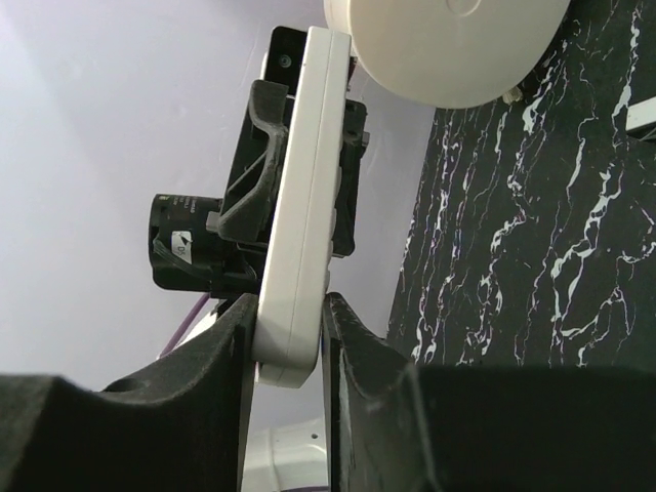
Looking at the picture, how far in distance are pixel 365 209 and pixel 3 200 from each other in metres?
0.565

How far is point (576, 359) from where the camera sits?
0.398m

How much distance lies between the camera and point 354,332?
10.4 cm

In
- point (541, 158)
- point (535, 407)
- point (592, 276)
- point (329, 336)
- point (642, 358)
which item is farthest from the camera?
point (541, 158)

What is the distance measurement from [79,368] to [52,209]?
25.4cm

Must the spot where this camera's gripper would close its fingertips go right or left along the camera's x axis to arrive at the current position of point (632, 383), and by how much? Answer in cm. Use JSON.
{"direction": "right", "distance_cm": 3.7}

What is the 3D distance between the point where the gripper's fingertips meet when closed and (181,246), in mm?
185

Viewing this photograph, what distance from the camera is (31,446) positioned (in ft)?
0.104

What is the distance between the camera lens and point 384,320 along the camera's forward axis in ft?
2.630

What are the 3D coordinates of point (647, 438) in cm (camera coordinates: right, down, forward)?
(2.3, 1.4, 3.2)

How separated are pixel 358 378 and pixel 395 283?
733 millimetres

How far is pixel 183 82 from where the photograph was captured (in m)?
0.686

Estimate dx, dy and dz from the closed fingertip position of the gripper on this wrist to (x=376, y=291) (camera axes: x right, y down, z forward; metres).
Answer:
(0.099, 0.062, 0.644)

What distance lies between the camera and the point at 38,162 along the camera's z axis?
64.9 centimetres

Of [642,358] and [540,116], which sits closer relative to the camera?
[642,358]

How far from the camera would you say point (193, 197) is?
0.321 meters

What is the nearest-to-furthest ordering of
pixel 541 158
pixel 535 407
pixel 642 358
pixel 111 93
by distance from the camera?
pixel 535 407 < pixel 642 358 < pixel 541 158 < pixel 111 93

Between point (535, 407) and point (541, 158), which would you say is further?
point (541, 158)

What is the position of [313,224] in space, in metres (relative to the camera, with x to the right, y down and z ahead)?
(-0.005, -0.007, 0.140)

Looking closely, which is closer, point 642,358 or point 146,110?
point 642,358

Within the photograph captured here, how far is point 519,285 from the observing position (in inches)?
19.18

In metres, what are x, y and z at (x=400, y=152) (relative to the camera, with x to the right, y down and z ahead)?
(0.125, -0.163, 0.778)

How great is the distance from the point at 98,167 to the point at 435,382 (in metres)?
0.742

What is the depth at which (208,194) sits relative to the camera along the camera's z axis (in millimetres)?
711

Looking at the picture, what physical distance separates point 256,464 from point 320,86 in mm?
394

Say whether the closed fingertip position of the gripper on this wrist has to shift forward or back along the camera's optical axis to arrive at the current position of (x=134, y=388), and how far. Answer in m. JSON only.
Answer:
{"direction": "back", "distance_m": 0.079}
